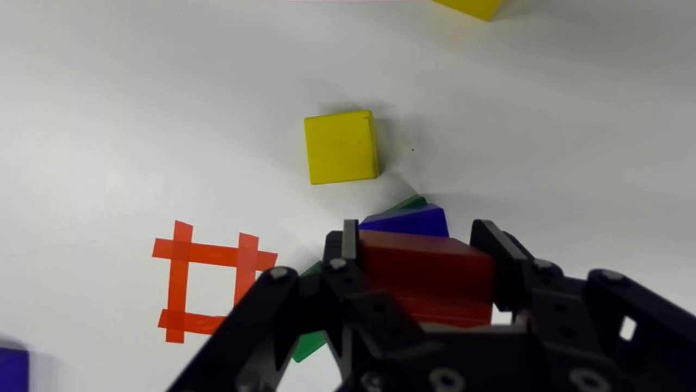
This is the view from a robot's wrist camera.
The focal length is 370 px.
Measuring in pixels up from the bottom edge of the photo, is the blue cube at x=421, y=221 at a lesser height than the yellow cube at x=339, y=134?
yes
Someone told to hand over the right one of the blue cube at x=421, y=221 and the green block at x=312, y=343, as seen in this photo, gives the blue cube at x=421, y=221. Was that wrong?
no
Starting at the blue cube at x=421, y=221 and applying the offset to the green block at x=312, y=343 twice, on which side of the green block at x=312, y=343 do you land, left or right?
left
